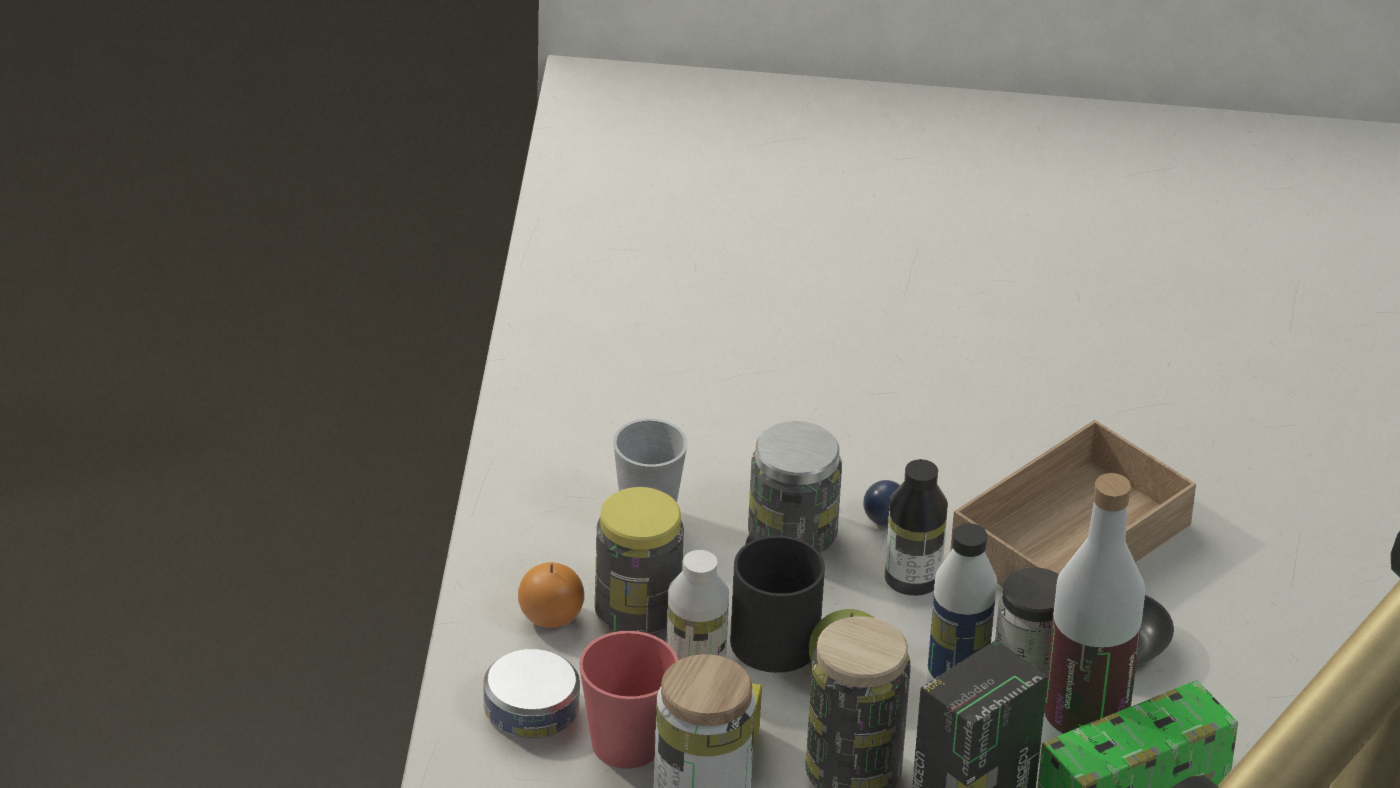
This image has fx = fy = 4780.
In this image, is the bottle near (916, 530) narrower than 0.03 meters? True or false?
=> false
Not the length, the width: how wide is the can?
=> 0.08 meters
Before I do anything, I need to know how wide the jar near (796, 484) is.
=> 0.08 meters
